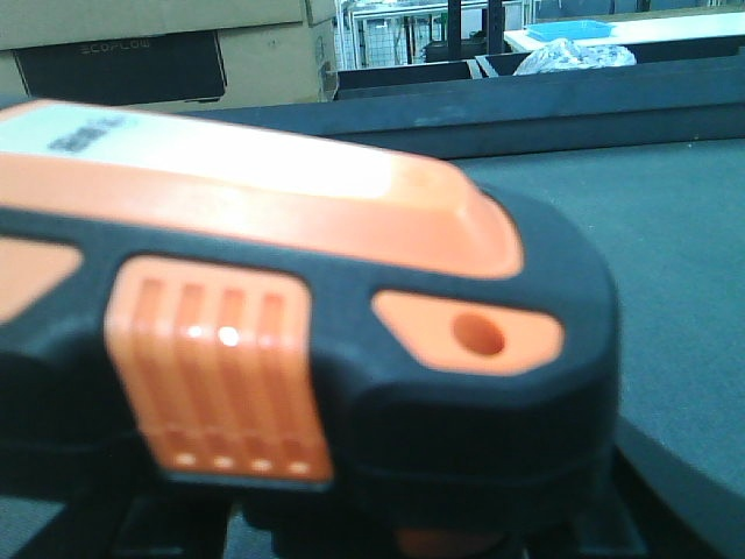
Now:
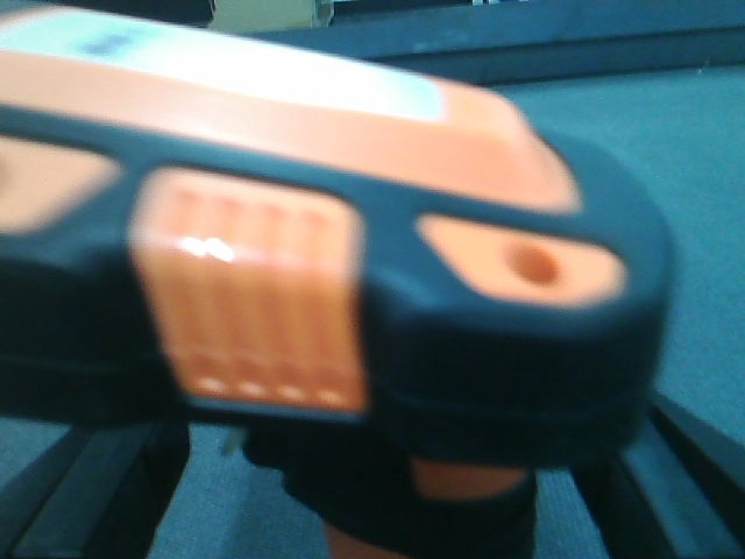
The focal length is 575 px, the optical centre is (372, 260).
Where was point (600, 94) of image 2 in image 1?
[594, 167]
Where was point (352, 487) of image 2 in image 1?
out of view
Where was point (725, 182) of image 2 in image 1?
[718, 256]
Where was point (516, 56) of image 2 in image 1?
[513, 130]
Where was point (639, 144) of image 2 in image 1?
[633, 218]
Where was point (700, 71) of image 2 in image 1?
[690, 146]
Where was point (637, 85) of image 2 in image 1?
[630, 159]
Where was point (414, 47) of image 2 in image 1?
[415, 121]
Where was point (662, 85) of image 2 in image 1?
[654, 159]
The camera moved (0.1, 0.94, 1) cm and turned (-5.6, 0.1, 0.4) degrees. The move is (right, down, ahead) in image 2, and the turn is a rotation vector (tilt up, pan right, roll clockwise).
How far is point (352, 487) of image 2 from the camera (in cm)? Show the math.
Same point in image 1: out of view, so can't triangulate
Estimated depth ~ 7.8 cm
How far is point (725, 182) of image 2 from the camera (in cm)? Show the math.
Same point in image 1: (718, 256)
Lens distortion: small
Without the rotation = (718, 256) rotated by (5.6, -0.1, -0.4) degrees = (718, 197)
Shift in y = 197 - 182 = 15 px
Pixels from centre = 197 - 260 = -63 px
Depth = (focal length * move down - pixels from centre * move ahead) / shift = (575 * 0.94 - (-63) * 1) / 15 = (540.5 - (-63)) / 15 = 603.5 / 15 = 40.2 cm
